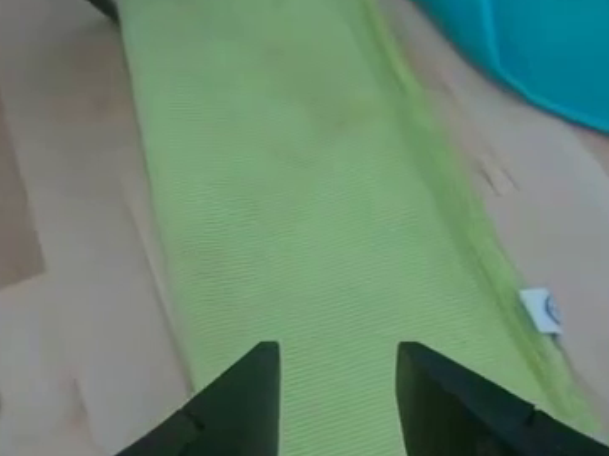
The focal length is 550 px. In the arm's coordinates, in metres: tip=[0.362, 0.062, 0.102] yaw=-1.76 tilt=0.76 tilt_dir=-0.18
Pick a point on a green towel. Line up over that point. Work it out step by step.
Green towel: at (335, 258)
Where the gripper would land: (317, 429)
Offset right in the image ≈ 0.009 m
Offset up in the image ≈ 0.074 m
Image right, in the arm's axes = (cos(yaw), sin(yaw)) = (cos(-1.76), sin(-1.76)) = (-0.188, -0.982)
Image up, in the arm's axes = (-sin(yaw), cos(yaw)) = (0.982, -0.188)
Move = offset right × image right + offset up × image up = 0.009 × (-0.188, -0.982) + 0.074 × (0.982, -0.188) = (0.071, -0.023) m
Goal = tip + move = (0.362, 0.062) + (0.071, -0.023) = (0.433, 0.039) m
Distance to move = √(0.071² + (-0.023)²) = 0.075 m
Lined up to begin with (within 0.02 m)? 0.075 ≥ 0.02, so no
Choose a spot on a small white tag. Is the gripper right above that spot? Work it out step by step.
Small white tag: at (537, 298)
Where the gripper would land: (317, 429)
Offset right in the image ≈ 0.097 m
Offset up in the image ≈ 0.055 m
Image right, in the arm's axes = (cos(yaw), sin(yaw)) = (cos(-1.76), sin(-1.76)) = (-0.188, -0.982)
Image up, in the arm's axes = (-sin(yaw), cos(yaw)) = (0.982, -0.188)
Move = offset right × image right + offset up × image up = 0.097 × (-0.188, -0.982) + 0.055 × (0.982, -0.188) = (0.036, -0.106) m
Goal = tip + move = (0.362, 0.062) + (0.036, -0.106) = (0.398, -0.044) m
Distance to move = √(0.036² + (-0.106)²) = 0.112 m
Lined up (within 0.02 m)? 0.112 ≥ 0.02, so no
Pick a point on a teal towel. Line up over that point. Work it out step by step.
Teal towel: at (566, 27)
Where the gripper would land: (317, 429)
Offset right in the image ≈ 0.139 m
Offset up in the image ≈ 0.212 m
Image right, in the arm's axes = (cos(yaw), sin(yaw)) = (cos(-1.76), sin(-1.76)) = (-0.188, -0.982)
Image up, in the arm's axes = (-sin(yaw), cos(yaw)) = (0.982, -0.188)
Move = offset right × image right + offset up × image up = 0.139 × (-0.188, -0.982) + 0.212 × (0.982, -0.188) = (0.182, -0.176) m
Goal = tip + move = (0.362, 0.062) + (0.182, -0.176) = (0.544, -0.114) m
Distance to move = √(0.182² + (-0.176)²) = 0.253 m
Lined up to begin with (within 0.02 m)? 0.253 ≥ 0.02, so no
